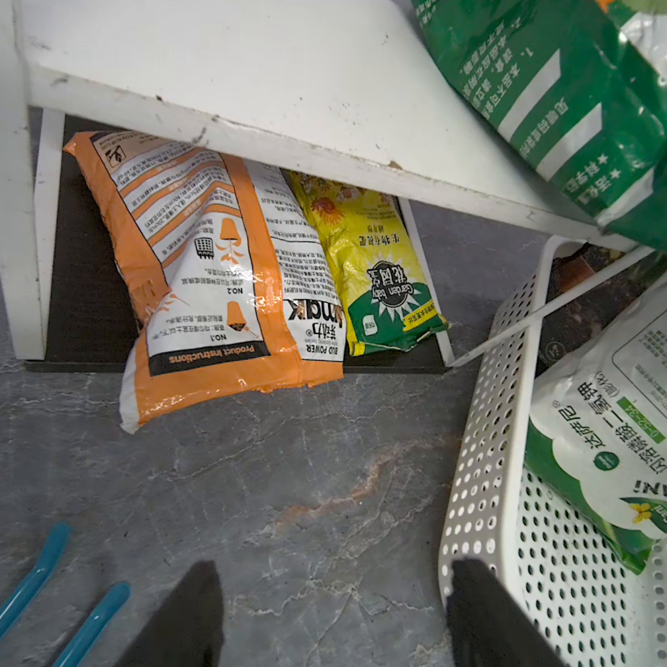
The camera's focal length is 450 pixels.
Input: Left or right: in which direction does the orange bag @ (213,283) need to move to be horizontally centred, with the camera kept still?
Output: right
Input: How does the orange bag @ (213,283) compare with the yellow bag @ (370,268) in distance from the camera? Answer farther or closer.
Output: closer
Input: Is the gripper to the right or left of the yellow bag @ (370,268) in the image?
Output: left
